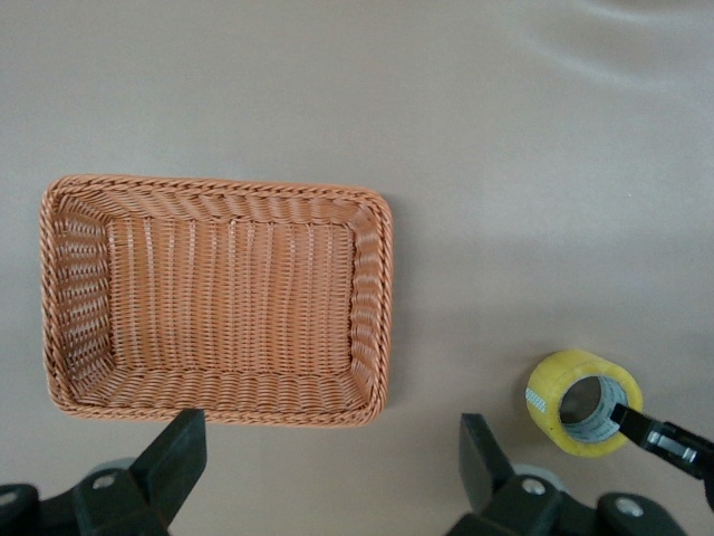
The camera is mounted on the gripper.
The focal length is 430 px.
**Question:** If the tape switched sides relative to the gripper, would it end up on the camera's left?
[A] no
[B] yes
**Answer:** B

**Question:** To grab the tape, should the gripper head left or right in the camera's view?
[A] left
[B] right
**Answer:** B

